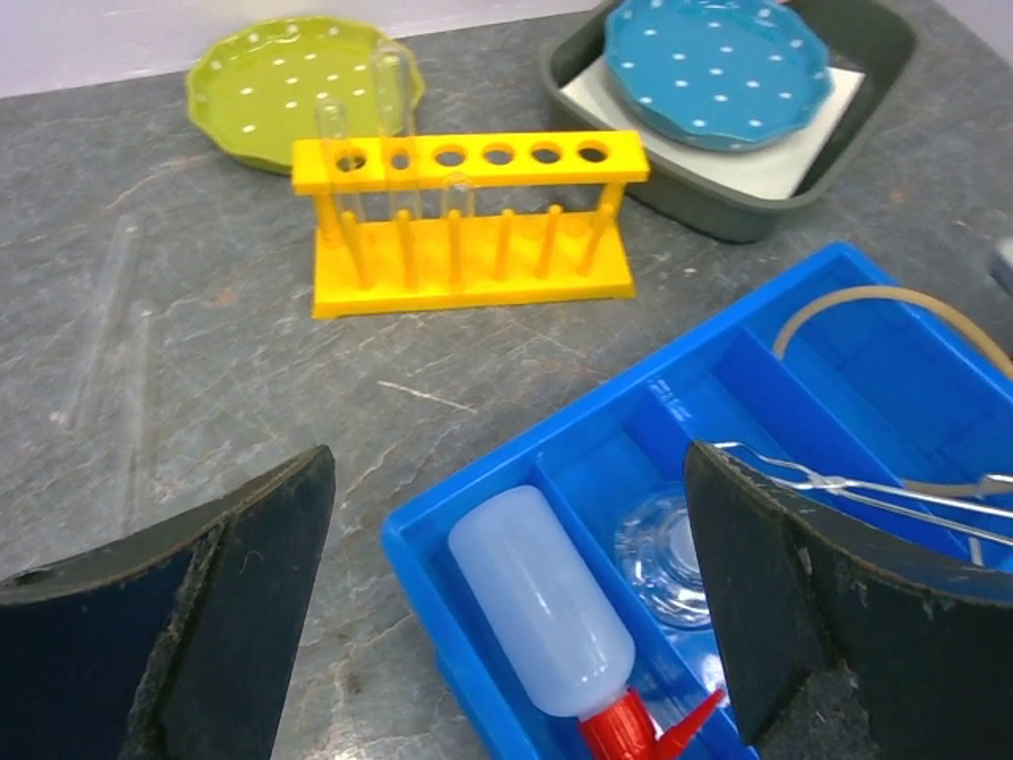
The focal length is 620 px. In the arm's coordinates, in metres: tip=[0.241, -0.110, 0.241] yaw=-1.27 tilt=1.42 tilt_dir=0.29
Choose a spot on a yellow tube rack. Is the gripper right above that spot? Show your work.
Yellow tube rack: at (402, 262)
Where the gripper would land: (484, 615)
Error right in the picture ~ -0.060 m
Error up in the picture ~ 0.225 m
Picture right, in the arm's axes = (cos(yaw), sin(yaw)) = (cos(-1.27), sin(-1.27)) = (0.296, -0.955)
Picture up, in the arm's axes = (-sin(yaw), cos(yaw)) = (0.955, 0.296)
Move = error right * picture right + error up * picture up = -0.060 * (0.296, -0.955) + 0.225 * (0.955, 0.296) = (0.197, 0.124) m
Target = tip + move = (0.241, -0.110) + (0.197, 0.124) = (0.438, 0.014) m
Length of the move = sqrt(0.197**2 + 0.124**2) = 0.233 m
Lined up (within 0.02 m)? 0.233 >= 0.02, so no
